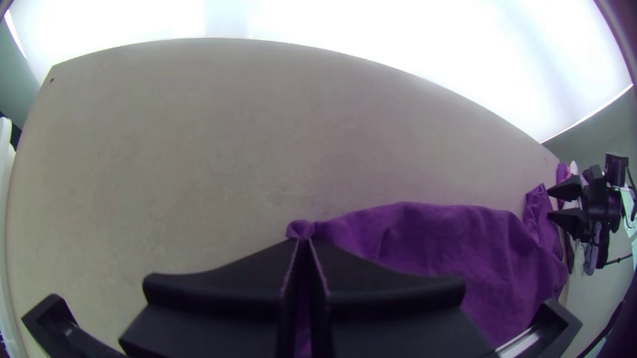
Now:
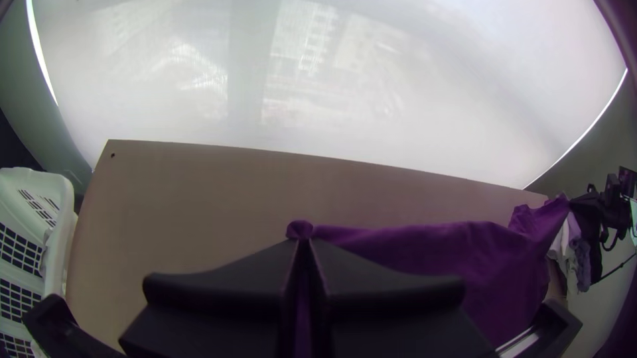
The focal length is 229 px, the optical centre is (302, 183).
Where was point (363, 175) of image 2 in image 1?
[361, 71]
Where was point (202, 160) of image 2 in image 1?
[138, 58]
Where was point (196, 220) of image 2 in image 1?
[115, 132]
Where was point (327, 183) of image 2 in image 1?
[308, 74]
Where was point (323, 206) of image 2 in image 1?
[299, 104]
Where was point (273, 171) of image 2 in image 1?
[228, 59]
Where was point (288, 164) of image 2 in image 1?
[252, 50]
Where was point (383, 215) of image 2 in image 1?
[391, 127]
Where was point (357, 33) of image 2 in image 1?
out of view
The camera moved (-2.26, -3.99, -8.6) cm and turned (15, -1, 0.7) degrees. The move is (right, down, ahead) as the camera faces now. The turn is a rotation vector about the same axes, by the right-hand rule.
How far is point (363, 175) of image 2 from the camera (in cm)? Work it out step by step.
Same point in image 1: (361, 71)
Lens distortion: too large to triangulate
Depth ≈ 28.9 cm
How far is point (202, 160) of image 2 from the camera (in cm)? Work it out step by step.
Same point in image 1: (138, 58)
Lens distortion: too large to triangulate
Depth ≈ 24.8 cm
